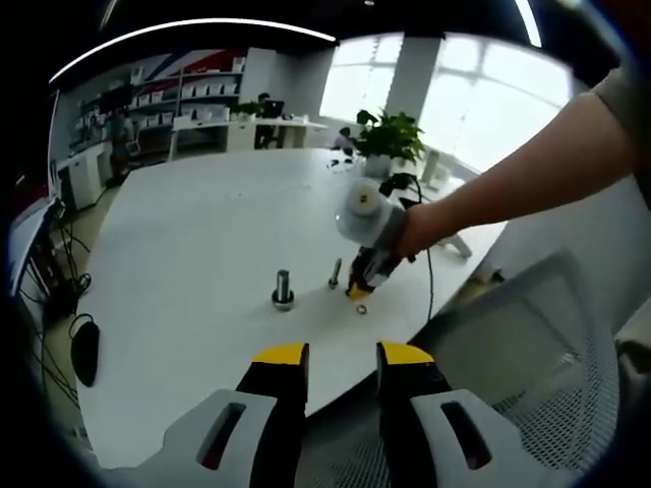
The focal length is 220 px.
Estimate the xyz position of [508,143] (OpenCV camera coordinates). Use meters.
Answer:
(1.966, -1.210, 1.712)

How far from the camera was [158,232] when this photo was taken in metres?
0.38

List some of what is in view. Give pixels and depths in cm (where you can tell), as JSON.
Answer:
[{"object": "potted plant", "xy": [389, 137], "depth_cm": 90.7}, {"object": "white worktop", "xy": [192, 264], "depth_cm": 34.3}, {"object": "grey mesh chair", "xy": [548, 345]}]

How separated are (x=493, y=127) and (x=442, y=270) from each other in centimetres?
250.8

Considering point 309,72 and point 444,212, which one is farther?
point 309,72

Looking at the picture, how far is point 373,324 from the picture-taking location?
0.33m

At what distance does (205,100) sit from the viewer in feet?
10.78

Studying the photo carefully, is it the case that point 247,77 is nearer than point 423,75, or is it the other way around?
point 423,75

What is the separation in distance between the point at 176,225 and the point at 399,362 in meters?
0.56

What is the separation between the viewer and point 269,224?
1.653ft

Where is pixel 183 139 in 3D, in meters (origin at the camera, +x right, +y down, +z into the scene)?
(-3.419, -2.373, 3.374)

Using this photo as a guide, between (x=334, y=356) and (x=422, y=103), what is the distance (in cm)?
305.2

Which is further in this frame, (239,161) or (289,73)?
(289,73)

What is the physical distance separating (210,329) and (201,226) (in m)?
0.29

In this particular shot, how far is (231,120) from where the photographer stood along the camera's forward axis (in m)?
2.57

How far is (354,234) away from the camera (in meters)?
0.26

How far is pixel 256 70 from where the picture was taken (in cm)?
351.2

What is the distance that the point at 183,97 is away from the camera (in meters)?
2.85
